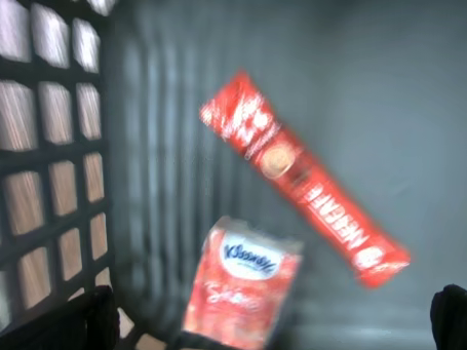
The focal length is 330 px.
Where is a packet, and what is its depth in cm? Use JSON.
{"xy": [248, 267], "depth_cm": 19.4}
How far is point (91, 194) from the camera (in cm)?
18.1
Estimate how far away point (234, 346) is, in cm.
21.1
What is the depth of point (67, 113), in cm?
15.7
